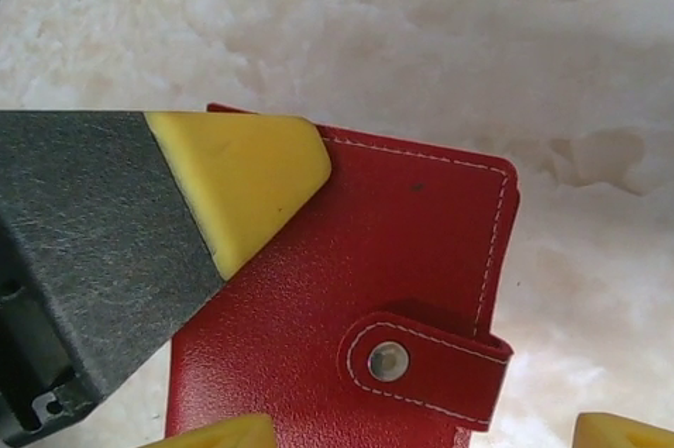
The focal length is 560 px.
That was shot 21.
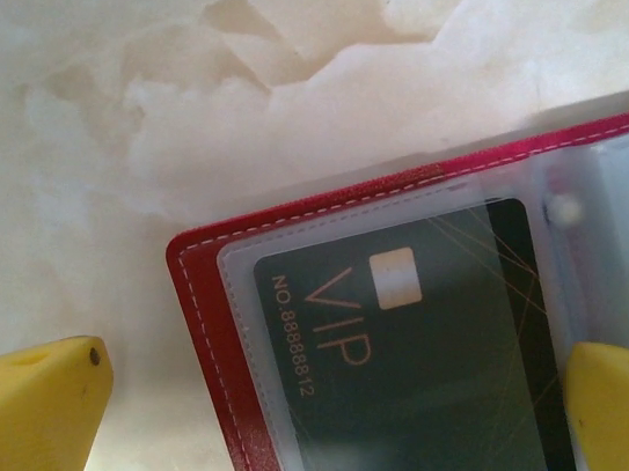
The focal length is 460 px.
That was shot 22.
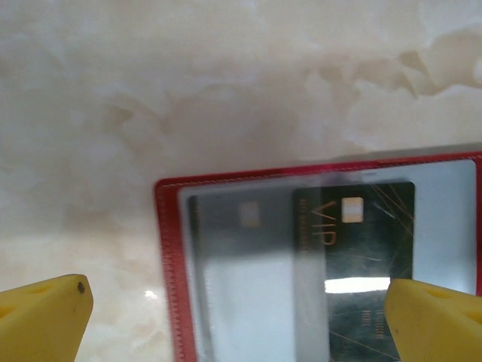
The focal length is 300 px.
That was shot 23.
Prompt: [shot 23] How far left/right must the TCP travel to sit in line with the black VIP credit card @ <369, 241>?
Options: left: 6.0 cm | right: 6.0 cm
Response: right: 6.0 cm

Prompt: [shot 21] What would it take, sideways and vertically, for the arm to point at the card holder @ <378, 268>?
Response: Left: 1.1 cm, up: 0.4 cm.

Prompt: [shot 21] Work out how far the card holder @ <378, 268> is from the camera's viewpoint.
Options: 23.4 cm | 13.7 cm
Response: 13.7 cm

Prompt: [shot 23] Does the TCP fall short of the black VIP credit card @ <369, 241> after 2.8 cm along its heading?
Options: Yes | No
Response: Yes

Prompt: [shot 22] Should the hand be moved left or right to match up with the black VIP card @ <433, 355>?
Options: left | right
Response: right

